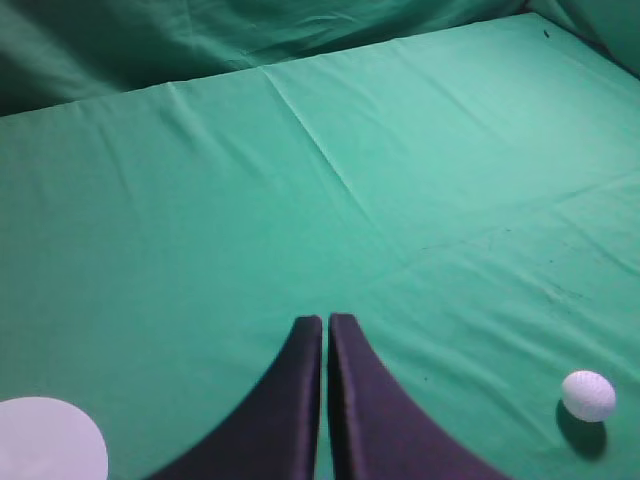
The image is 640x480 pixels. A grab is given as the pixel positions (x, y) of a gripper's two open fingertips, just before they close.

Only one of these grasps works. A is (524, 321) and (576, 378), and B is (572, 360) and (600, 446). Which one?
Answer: B

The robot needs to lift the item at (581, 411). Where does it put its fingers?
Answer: [[554, 370], [609, 434]]

